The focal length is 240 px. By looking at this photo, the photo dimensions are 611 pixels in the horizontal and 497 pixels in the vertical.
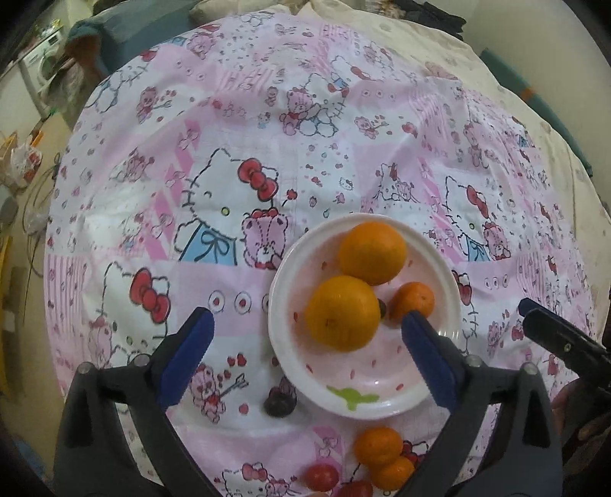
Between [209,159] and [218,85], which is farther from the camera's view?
[218,85]

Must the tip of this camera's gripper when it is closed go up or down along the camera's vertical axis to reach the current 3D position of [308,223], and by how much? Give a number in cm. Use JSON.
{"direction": "up", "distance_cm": 5.7}

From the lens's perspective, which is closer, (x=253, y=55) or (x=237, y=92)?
(x=237, y=92)

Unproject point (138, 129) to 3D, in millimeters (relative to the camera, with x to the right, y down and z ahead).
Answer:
(-211, -145, 211)

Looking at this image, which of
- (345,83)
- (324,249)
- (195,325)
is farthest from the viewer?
(345,83)

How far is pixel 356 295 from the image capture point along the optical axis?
0.555ft

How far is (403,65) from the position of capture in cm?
46.2

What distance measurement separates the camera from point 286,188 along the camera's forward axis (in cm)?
23.7

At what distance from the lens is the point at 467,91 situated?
53.4cm

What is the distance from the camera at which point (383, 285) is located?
9.15 inches

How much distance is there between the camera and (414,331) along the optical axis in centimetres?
9.5

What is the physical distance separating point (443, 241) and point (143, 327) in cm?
33.5

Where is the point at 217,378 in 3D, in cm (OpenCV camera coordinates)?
(-7.4, 11.0, 16.2)

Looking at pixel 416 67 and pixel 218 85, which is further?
pixel 416 67

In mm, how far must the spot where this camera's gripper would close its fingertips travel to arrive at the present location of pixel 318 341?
69

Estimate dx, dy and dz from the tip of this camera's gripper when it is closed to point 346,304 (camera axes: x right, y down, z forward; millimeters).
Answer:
(29, 8, 36)

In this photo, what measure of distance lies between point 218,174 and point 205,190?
2.5 cm

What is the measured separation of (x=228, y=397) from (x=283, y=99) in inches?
13.14

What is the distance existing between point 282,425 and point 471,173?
1.441 ft

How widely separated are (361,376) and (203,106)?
0.338 metres

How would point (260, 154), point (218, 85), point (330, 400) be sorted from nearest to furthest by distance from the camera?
point (330, 400) < point (260, 154) < point (218, 85)

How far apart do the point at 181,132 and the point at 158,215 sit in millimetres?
106

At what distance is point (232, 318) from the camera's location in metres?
0.183

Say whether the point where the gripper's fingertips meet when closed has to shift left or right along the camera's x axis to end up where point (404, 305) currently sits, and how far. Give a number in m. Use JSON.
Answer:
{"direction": "right", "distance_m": 0.091}

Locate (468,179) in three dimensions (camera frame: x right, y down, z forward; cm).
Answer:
(26.7, -10.9, 31.0)

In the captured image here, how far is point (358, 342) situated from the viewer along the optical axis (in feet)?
0.556

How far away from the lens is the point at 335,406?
0.159 metres
